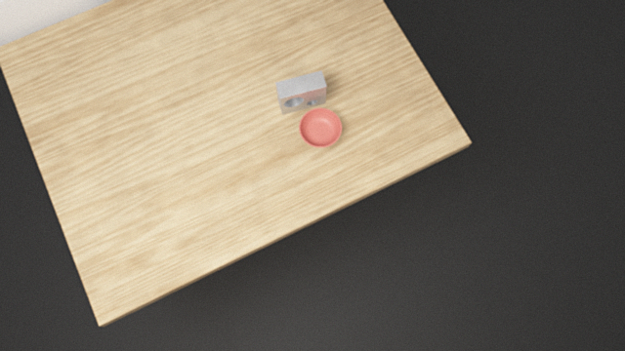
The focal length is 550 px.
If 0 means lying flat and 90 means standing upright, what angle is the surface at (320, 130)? approx. 0 deg
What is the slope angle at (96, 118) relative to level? approx. 0 deg
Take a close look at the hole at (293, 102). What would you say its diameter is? approx. 4.2 centimeters
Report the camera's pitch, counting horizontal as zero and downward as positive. approx. 73 deg
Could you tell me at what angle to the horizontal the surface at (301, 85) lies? approx. 0 deg
